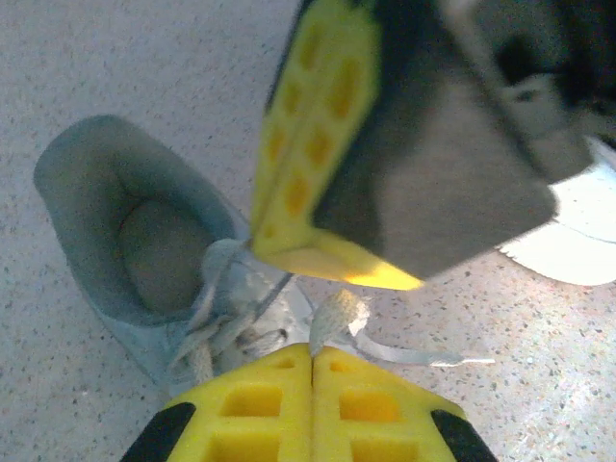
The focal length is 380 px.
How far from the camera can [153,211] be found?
0.204 metres

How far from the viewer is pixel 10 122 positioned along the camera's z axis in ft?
0.973

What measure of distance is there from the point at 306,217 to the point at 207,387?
0.122 feet

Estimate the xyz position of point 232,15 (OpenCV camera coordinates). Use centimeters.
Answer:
(-7.2, -20.5, 35.6)

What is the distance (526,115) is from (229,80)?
0.975ft

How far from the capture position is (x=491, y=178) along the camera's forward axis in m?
0.067

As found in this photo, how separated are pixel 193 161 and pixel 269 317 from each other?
7.44 inches

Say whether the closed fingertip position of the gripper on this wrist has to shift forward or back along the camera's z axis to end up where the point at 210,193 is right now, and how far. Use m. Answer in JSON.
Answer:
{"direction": "forward", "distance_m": 0.073}

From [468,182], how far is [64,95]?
1.153ft

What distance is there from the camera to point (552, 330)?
23.6 cm

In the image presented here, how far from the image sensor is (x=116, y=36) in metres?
0.341

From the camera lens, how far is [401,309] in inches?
9.47

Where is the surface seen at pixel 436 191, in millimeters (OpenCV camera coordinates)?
(23, -7, 66)

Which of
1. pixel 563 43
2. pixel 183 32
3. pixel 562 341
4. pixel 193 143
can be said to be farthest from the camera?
pixel 183 32

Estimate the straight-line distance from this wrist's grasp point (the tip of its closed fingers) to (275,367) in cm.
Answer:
1.7

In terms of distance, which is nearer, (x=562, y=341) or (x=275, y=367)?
(x=275, y=367)

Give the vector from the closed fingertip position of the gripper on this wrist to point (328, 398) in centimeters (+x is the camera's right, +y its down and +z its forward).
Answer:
(0.2, -0.4, -2.7)

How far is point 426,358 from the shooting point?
228mm

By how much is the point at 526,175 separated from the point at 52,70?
0.386 meters

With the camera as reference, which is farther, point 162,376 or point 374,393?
point 162,376

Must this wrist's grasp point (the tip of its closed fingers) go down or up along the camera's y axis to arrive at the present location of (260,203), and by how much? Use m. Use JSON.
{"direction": "up", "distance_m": 0.041}

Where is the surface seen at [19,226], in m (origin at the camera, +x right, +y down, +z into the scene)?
(-0.201, -0.003, 0.259)

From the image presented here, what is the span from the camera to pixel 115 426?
0.685ft

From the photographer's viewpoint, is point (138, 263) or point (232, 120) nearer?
point (138, 263)

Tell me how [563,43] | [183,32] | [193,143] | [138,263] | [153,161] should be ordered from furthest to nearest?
[183,32] > [193,143] > [138,263] > [153,161] > [563,43]

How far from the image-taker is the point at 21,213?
10.35 inches
